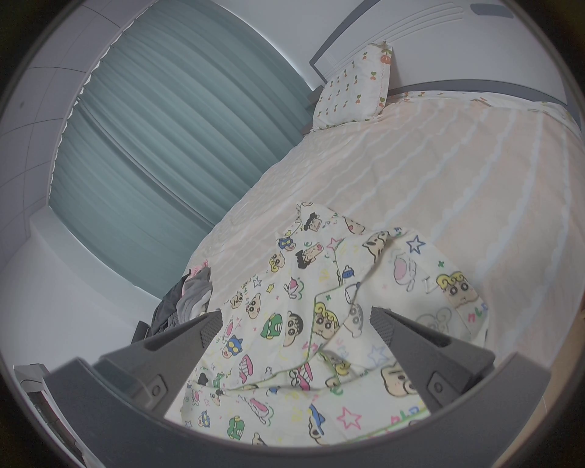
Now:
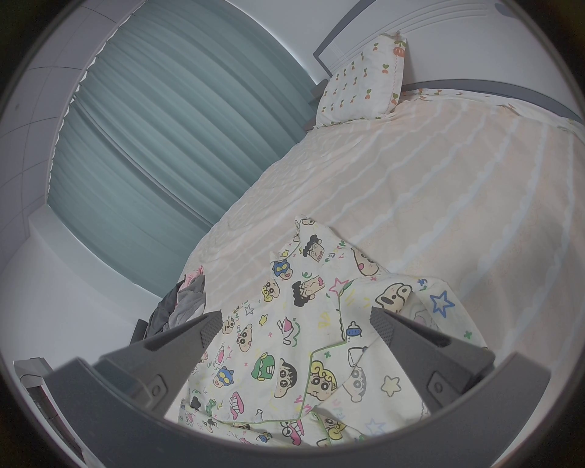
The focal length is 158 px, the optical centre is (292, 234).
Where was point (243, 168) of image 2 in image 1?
[243, 170]
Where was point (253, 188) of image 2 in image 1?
[254, 188]
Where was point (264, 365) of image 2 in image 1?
[272, 324]
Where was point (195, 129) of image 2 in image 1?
[198, 133]
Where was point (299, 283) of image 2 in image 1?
[301, 252]
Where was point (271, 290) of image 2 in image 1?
[278, 261]
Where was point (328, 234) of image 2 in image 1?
[324, 210]
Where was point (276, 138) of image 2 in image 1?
[275, 142]
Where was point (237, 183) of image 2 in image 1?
[238, 185]
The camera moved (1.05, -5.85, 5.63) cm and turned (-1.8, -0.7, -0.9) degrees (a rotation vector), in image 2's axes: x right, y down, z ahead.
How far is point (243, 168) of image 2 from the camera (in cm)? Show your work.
In image 1: (243, 170)
Lens distortion: small
With the camera's turn undone = (243, 170) rotated by (1.8, 0.7, 0.9) degrees = (246, 164)
Parallax in y = 164 - 168 = -4 px, too small to triangulate
Estimated depth ~ 136.8 cm
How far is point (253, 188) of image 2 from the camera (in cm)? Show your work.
In image 1: (254, 188)
Lens distortion: small
With the camera's turn undone = (254, 188) rotated by (1.8, 0.7, 0.9) degrees = (256, 182)
Parallax in y = 182 - 188 = -6 px, too small to triangulate
Estimated depth ~ 106.4 cm
